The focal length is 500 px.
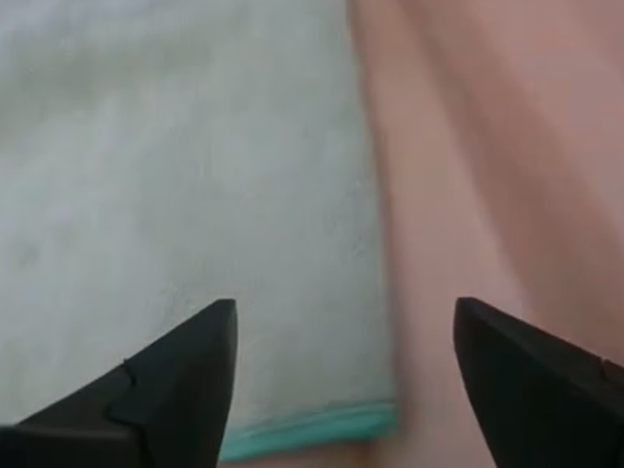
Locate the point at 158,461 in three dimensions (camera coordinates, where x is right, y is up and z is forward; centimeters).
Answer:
(-1.9, -2.9, 6.3)

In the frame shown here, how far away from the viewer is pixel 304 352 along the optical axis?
135 mm

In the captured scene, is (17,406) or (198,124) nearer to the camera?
(17,406)

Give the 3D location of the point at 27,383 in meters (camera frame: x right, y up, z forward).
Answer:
(-0.093, -0.049, 0.161)

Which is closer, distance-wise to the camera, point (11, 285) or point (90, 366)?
point (90, 366)

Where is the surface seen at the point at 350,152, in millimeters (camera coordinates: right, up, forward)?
(12, 26, 158)

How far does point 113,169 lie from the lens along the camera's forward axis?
19.1 centimetres

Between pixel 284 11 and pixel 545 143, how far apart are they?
0.366 ft

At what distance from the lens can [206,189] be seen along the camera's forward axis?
171 millimetres

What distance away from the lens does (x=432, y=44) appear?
16.7 centimetres

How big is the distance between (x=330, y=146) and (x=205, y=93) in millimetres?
61

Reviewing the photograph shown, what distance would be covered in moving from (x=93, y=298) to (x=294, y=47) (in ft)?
0.374

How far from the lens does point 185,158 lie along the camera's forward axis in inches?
7.10

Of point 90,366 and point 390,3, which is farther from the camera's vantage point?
point 390,3

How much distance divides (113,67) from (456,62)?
0.467 feet

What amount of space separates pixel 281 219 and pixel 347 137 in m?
0.034

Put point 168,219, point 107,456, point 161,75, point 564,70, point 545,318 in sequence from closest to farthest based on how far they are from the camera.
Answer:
point 107,456, point 545,318, point 564,70, point 168,219, point 161,75

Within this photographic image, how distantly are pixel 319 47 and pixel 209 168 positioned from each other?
5.9 centimetres

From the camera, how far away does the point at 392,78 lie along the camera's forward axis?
0.549 ft

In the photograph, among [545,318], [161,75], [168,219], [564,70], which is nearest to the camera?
[545,318]

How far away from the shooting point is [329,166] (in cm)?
15.8

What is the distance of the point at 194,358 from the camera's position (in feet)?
0.249

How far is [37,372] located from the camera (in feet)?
0.530
